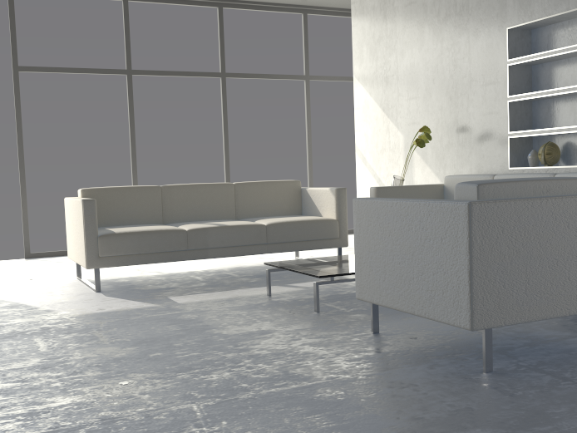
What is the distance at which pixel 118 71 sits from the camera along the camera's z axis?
7226 millimetres

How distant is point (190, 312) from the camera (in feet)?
12.8

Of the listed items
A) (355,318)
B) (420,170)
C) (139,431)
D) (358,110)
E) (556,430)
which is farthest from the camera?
(358,110)

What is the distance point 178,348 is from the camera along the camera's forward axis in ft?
10.1

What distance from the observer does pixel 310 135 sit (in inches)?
319

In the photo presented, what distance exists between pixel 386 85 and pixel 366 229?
12.4 ft

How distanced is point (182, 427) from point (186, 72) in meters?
5.82

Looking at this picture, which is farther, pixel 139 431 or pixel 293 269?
pixel 293 269

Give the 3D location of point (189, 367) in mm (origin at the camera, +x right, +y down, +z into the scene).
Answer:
(-366, 563, 2751)

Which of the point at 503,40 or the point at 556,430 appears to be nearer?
the point at 556,430

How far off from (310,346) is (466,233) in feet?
2.91

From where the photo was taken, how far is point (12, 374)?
2773 mm

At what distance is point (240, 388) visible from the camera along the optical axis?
2452mm

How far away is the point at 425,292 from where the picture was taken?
2.68 meters

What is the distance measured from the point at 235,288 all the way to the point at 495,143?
7.15 feet

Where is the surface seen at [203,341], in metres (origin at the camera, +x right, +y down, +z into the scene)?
(-0.36, 0.54, 3.17)

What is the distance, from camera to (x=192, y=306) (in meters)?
4.07

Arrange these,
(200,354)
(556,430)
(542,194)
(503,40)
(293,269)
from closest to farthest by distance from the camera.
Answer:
(556,430) → (542,194) → (200,354) → (293,269) → (503,40)

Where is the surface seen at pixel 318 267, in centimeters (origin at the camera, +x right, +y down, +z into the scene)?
(17, 28, 404)

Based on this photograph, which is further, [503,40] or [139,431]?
[503,40]

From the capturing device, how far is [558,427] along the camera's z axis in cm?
195

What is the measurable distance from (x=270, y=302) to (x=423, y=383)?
5.80 ft

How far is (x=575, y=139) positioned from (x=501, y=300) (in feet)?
9.12
